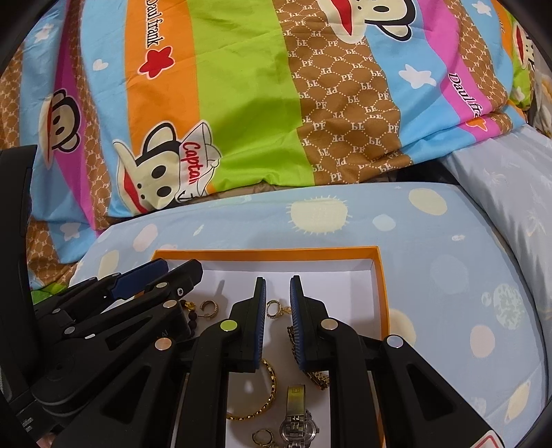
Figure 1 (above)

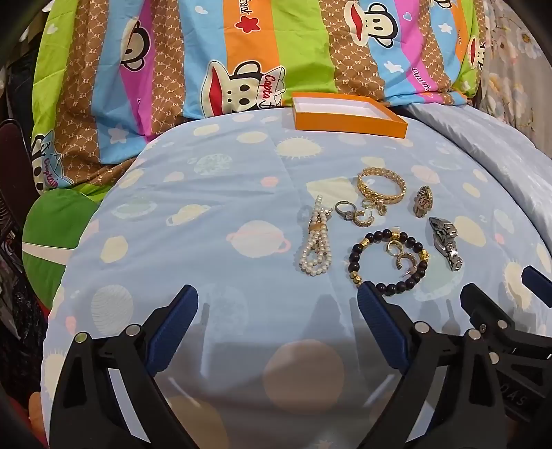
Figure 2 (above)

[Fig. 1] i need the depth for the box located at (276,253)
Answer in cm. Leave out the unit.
18.0
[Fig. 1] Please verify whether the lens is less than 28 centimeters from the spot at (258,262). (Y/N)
Y
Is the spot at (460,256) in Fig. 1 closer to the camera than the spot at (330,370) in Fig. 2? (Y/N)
N
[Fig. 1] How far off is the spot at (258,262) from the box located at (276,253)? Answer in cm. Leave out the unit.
2.0
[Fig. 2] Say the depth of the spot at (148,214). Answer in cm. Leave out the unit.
20.5
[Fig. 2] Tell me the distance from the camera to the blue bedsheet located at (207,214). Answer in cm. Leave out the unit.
19.9
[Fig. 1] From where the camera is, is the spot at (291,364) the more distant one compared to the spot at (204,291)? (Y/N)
N
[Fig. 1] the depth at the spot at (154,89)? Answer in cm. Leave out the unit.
25.3
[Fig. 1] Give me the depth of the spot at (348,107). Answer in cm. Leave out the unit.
26.2
